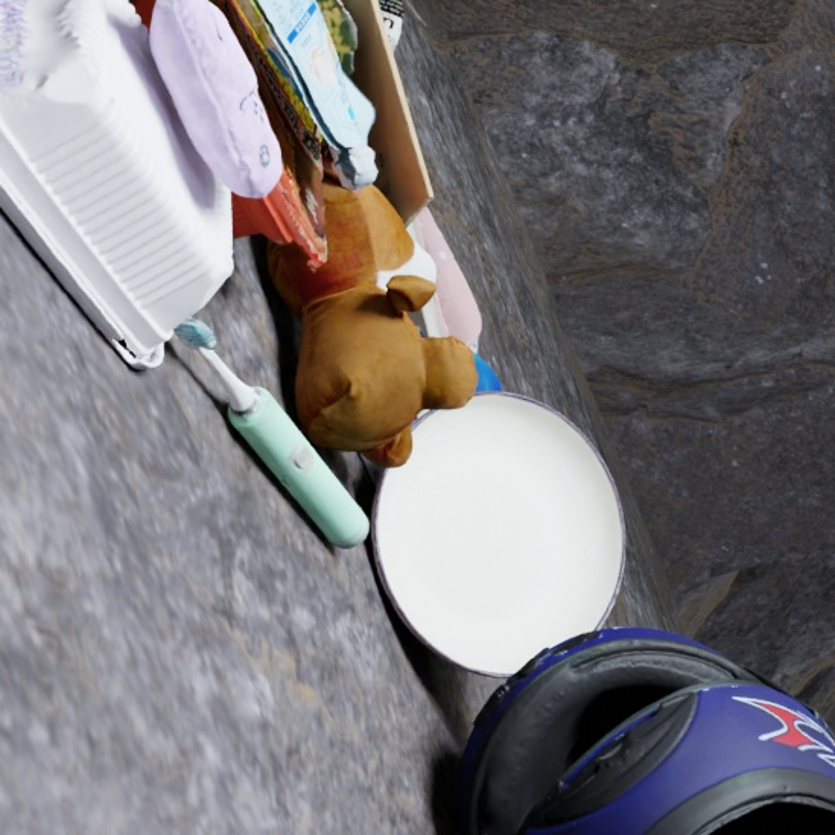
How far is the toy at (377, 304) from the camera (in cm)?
88.8
